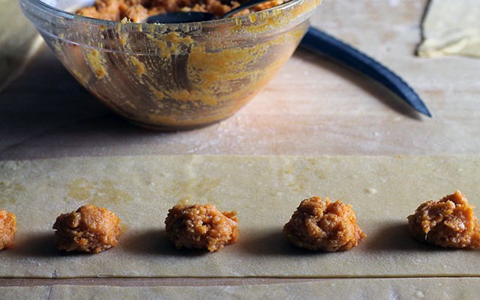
Find which of the crumb of filling on dough at x=323, y=226 and the spoon handle at x=361, y=66 lies farther from the camera.
A. the spoon handle
B. the crumb of filling on dough
A. the spoon handle
Measure the crumb of filling on dough at x=323, y=226 for me, longest side.
A. 0.110 meters
B. 0.070 meters
C. 0.029 meters
D. 0.045 meters
C. 0.029 meters
